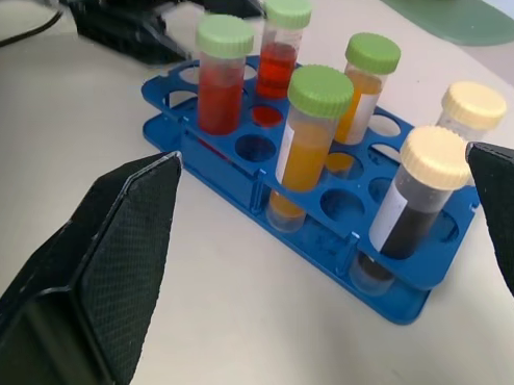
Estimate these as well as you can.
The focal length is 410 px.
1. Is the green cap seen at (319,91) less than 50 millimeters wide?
Yes.
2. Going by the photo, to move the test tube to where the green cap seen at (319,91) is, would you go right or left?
Right.
